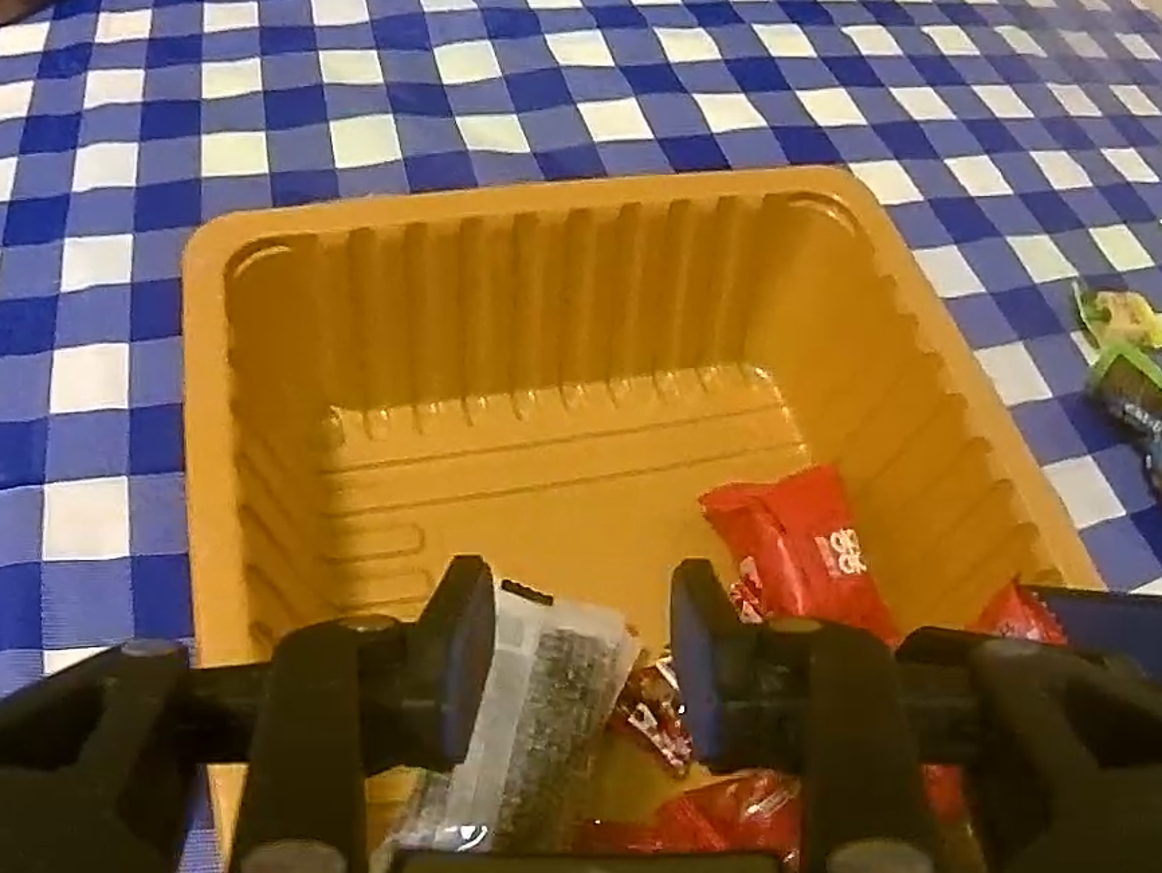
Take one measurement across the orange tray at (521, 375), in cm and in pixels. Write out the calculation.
Real span ≈ 14.0 cm
Edges: (618, 179), (648, 647)
Span in pixels = sqrt((648 - 618)^2 + (647 - 179)^2) = 469 px
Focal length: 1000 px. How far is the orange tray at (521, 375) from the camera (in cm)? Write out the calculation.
Depth = focal length * real span / span in pixels = 1000 * 14.0 / 469 = 29.9 cm
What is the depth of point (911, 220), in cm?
41.6
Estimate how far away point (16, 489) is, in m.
0.273
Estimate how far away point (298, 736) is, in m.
0.077
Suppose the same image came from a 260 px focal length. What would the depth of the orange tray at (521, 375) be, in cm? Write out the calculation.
Depth = focal length * real span / span in pixels = 260 * 14.0 / 469 = 7.8 cm
